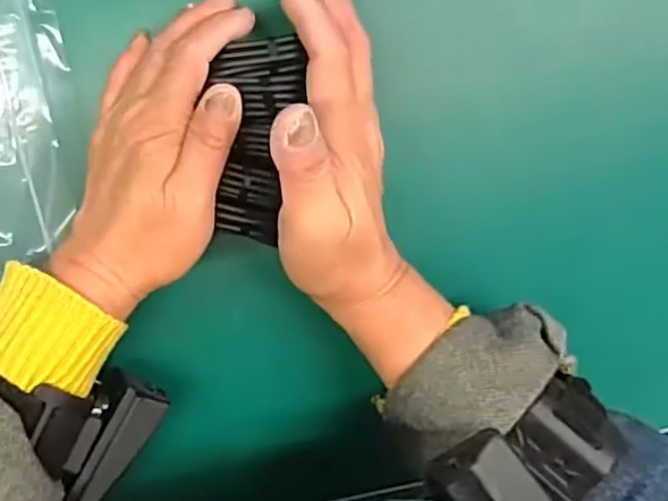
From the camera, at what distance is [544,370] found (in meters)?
0.31

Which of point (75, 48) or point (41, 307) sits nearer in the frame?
point (41, 307)

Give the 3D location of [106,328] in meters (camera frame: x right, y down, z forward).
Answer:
(-0.094, 0.032, 0.274)

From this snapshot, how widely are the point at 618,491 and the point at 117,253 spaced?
0.22 m

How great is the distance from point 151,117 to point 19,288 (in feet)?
0.30

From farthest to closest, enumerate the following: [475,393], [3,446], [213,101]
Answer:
[475,393] → [213,101] → [3,446]

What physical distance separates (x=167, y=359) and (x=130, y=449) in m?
0.05

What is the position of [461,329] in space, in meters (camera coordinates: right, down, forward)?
(0.052, 0.033, 0.314)

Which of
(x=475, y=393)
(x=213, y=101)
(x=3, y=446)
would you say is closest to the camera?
(x=3, y=446)

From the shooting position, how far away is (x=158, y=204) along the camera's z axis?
0.878ft

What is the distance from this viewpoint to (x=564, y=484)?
0.30m

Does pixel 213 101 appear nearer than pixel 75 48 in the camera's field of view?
Yes

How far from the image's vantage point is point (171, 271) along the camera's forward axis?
28.5 cm

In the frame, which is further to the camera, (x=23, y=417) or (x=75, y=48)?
(x=75, y=48)

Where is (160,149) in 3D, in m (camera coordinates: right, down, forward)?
(-0.072, -0.042, 0.272)

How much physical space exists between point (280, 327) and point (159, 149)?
0.14m

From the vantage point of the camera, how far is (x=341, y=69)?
0.929 ft

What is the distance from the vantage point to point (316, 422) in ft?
1.31

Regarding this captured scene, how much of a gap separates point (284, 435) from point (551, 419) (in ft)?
0.50

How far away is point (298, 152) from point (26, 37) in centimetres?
16.2

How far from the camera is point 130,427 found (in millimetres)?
316

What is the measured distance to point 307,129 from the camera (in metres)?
0.25

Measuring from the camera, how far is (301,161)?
0.26 metres
